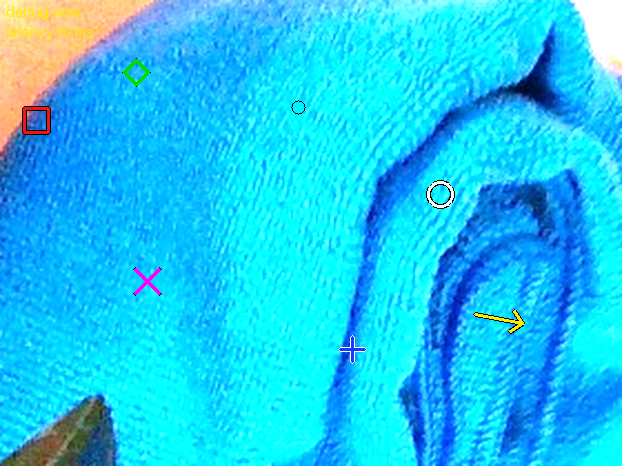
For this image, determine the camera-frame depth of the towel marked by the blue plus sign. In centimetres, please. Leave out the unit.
16.9
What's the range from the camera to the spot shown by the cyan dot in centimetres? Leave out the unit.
17.1
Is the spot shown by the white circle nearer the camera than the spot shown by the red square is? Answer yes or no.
Yes.
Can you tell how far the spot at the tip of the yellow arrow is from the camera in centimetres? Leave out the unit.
19.0
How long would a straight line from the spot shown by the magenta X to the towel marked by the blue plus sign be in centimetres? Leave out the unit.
4.3
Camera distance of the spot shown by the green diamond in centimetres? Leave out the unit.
18.6
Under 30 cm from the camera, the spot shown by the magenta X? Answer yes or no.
Yes.
